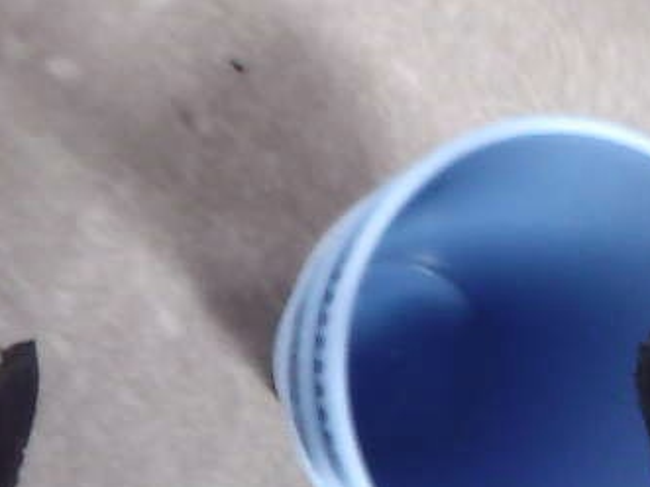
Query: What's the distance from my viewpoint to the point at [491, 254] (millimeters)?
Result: roughly 247mm
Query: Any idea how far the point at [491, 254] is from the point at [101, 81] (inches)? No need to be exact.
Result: roughly 5in
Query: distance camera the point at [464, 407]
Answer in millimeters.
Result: roughly 267mm
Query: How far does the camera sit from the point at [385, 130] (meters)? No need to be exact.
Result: roughly 0.30m
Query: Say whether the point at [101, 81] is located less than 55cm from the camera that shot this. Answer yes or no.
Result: yes
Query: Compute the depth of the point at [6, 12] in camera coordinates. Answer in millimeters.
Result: roughly 281mm
